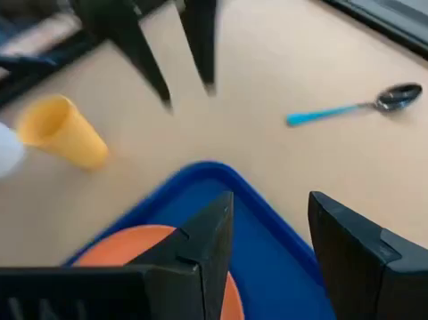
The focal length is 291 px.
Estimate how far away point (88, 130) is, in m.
0.45
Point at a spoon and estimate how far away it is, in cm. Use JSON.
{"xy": [358, 108], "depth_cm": 46.2}
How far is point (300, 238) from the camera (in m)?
0.37
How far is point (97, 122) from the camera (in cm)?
53.9
